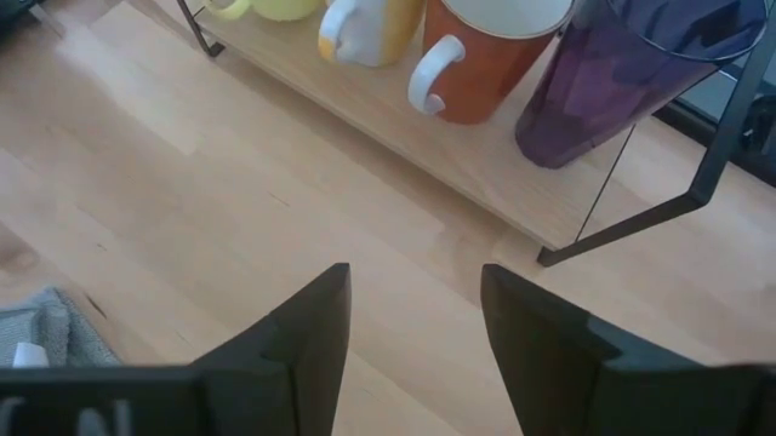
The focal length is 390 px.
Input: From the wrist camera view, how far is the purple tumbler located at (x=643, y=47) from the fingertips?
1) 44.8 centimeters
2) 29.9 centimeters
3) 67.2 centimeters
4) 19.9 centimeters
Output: 4
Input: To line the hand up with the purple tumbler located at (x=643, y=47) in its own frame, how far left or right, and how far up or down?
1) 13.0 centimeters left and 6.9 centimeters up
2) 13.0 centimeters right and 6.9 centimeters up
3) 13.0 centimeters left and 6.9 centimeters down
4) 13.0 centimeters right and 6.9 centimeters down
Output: 2
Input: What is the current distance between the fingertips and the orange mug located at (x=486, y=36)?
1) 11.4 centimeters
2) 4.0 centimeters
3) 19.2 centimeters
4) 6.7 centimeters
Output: 3
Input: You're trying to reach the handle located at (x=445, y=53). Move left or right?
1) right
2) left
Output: 1
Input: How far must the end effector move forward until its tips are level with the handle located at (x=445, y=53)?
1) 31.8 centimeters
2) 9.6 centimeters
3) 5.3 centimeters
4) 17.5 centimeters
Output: 4
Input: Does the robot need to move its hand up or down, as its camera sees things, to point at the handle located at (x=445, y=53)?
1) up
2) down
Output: 1
